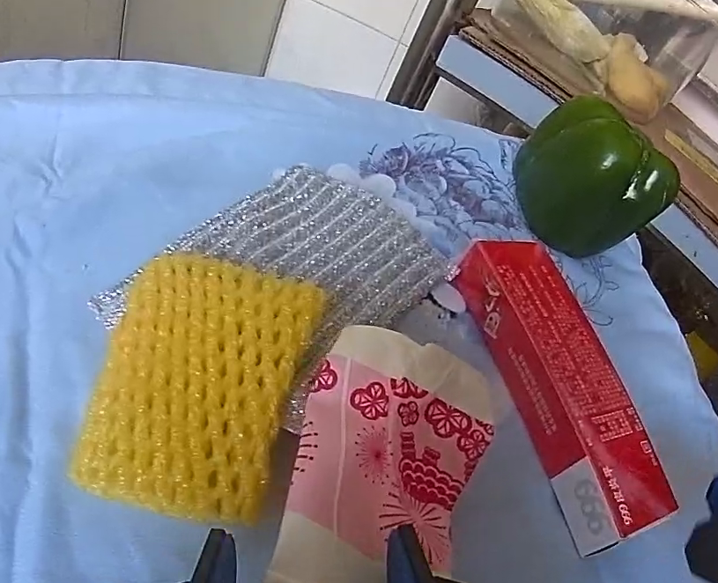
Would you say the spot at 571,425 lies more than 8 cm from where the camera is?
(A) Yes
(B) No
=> (A)
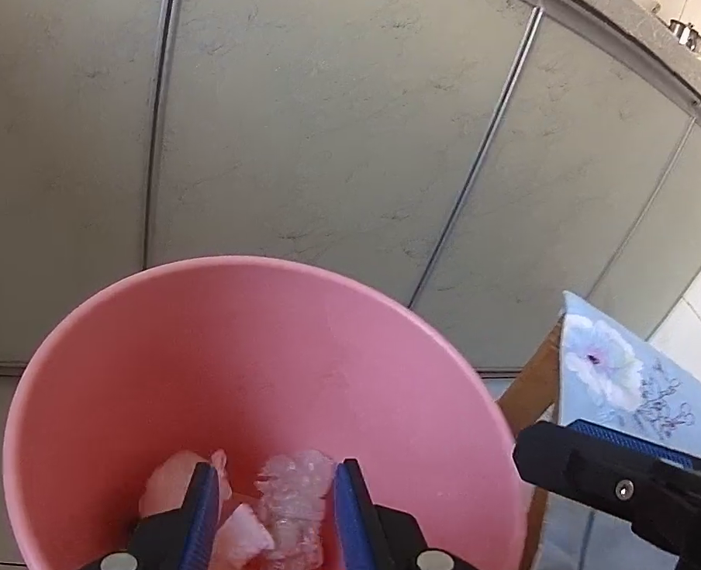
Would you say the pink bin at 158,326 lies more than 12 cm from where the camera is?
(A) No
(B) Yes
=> (B)
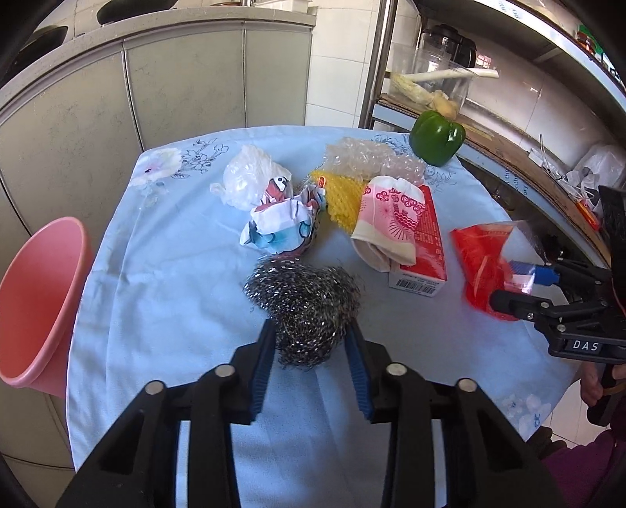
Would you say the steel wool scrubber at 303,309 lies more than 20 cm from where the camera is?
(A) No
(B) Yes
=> (A)
